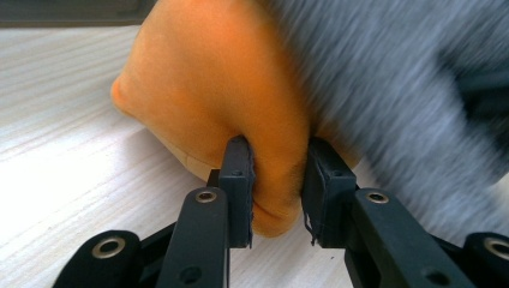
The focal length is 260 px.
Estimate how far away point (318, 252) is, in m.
0.161
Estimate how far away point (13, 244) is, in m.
0.117
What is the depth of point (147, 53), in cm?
10.5
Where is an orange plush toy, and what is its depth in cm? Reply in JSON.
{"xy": [207, 87], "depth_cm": 11.4}
